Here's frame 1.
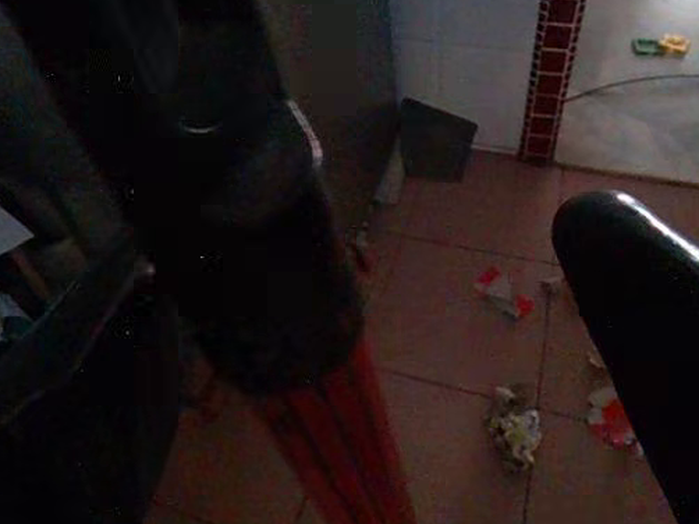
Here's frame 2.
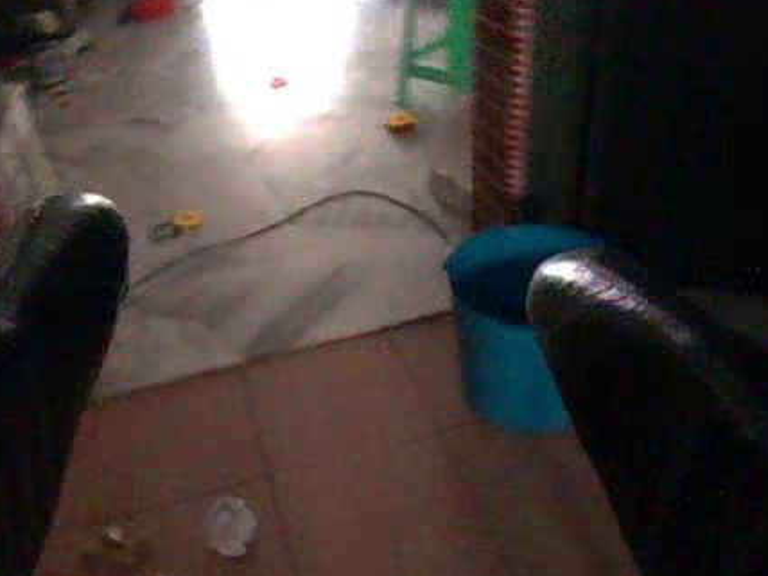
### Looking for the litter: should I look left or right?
left

